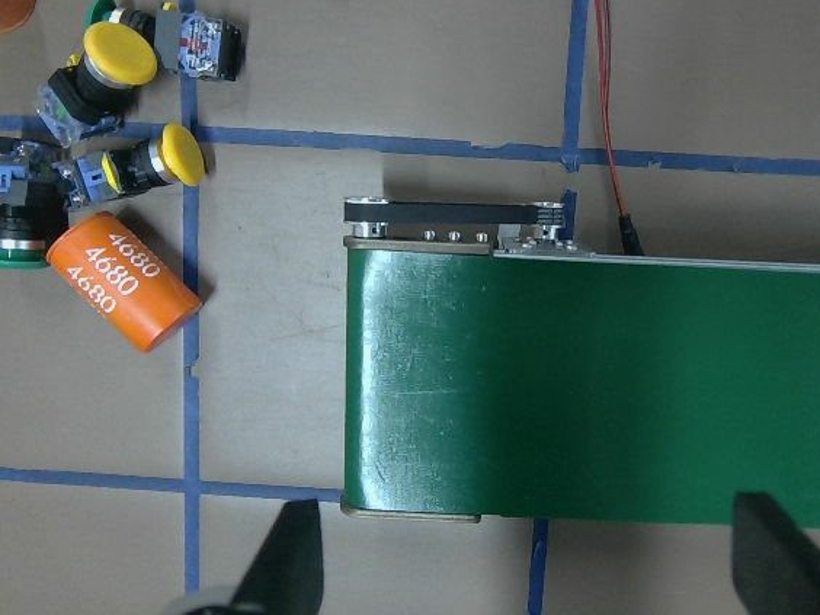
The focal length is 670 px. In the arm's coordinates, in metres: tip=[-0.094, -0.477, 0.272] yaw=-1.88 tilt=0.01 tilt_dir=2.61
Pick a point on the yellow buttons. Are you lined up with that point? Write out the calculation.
Yellow buttons: at (117, 51)
Spot straight below the gripper: (495, 328)
Offset right in the image ≈ -0.202 m
Offset up in the image ≈ 0.154 m
Image right, in the arm's axes = (cos(yaw), sin(yaw)) = (cos(-1.88), sin(-1.88)) = (-0.304, -0.953)
Image up, in the arm's axes = (-sin(yaw), cos(yaw)) = (0.953, -0.304)
Move = offset right × image right + offset up × image up = -0.202 × (-0.304, -0.953) + 0.154 × (0.953, -0.304) = (0.208, 0.146) m
Goal = tip + move = (-0.094, -0.477) + (0.208, 0.146) = (0.114, -0.331) m
Distance to move = √(0.208² + 0.146²) = 0.254 m
Lined up (within 0.02 m)? 0.254 ≥ 0.02, so no
